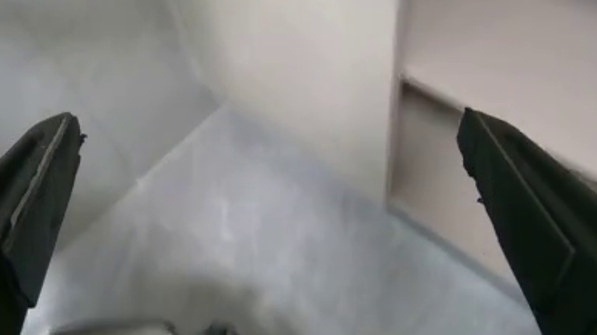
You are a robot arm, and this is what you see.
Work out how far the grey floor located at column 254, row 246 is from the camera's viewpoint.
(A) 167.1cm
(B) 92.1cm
(B)

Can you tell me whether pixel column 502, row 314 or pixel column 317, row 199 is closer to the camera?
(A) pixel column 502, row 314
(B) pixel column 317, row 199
(A)

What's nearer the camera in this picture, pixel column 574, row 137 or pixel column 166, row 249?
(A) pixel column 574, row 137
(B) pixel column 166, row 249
(A)

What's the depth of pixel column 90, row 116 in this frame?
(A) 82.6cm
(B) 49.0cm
(A)

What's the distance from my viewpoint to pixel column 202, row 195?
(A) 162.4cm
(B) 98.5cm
(B)

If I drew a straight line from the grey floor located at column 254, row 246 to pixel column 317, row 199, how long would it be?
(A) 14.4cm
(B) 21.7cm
(A)

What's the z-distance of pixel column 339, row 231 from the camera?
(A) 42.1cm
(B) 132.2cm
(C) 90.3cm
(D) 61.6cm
(C)

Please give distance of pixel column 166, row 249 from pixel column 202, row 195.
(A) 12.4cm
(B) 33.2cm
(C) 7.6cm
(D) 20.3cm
(A)

